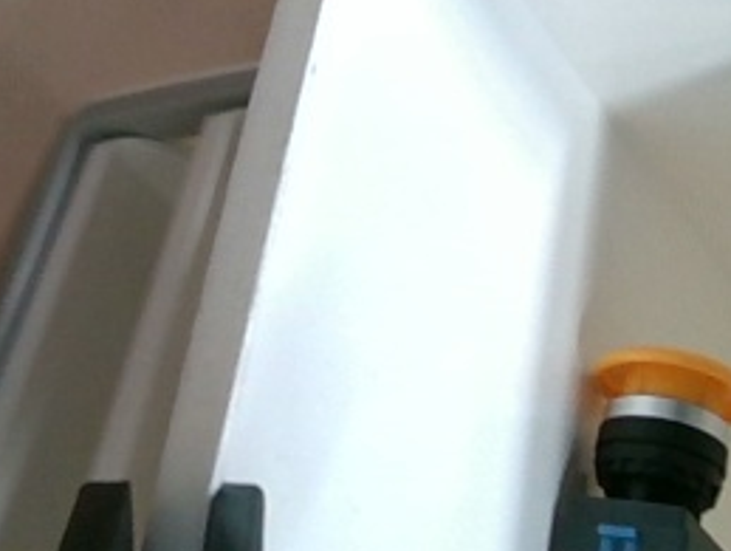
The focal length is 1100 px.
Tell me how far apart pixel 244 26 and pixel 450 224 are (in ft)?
1.007

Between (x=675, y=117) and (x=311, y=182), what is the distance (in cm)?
12.2

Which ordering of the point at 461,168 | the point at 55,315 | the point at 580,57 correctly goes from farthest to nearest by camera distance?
the point at 55,315
the point at 580,57
the point at 461,168

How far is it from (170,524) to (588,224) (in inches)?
6.66

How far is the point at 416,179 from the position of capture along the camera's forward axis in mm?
239

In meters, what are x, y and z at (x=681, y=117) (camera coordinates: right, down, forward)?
(0.080, -0.041, 0.288)

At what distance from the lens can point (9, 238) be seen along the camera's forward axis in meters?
0.395

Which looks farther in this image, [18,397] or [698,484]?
[18,397]

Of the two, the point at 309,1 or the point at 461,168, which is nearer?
the point at 309,1

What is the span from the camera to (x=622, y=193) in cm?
29.4

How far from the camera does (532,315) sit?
0.270 m

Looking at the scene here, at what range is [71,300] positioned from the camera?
387 mm

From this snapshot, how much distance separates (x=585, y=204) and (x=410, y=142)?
0.071 metres

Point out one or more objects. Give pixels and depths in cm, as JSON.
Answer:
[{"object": "drawer", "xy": [450, 193], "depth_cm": 24.9}, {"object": "button", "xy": [642, 543], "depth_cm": 25.4}]

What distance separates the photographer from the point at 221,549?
14.3 centimetres

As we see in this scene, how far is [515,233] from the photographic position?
0.882 ft

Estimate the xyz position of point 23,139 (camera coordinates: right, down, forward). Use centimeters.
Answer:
(-13.0, -5.1, 40.2)

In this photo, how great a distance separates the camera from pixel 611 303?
287 millimetres
